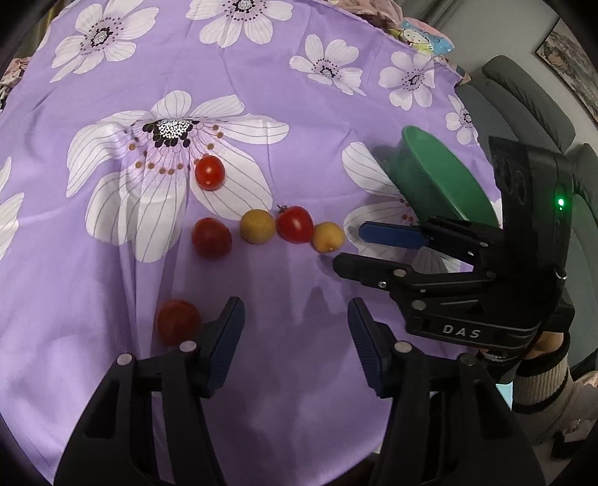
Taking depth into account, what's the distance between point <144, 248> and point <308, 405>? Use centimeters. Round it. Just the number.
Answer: 15
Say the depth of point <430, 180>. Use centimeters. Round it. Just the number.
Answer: 20
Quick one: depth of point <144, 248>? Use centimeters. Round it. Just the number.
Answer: 13
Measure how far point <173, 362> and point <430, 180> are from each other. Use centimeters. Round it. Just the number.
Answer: 24
